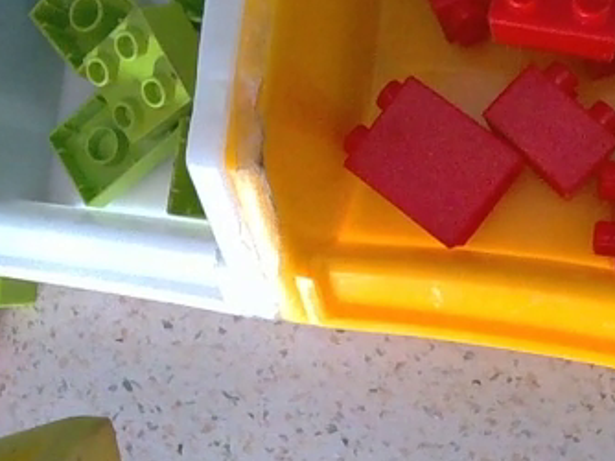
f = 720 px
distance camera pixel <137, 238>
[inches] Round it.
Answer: Approx. 8 inches.
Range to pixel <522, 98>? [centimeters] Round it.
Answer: Approx. 19 centimeters.
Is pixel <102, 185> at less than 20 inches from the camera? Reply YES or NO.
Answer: YES.
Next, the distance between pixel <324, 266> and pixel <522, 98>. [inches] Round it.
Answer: Approx. 3 inches.
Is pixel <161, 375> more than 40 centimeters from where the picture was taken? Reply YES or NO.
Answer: NO.
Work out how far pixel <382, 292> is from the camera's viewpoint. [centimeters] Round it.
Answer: Approx. 19 centimeters.
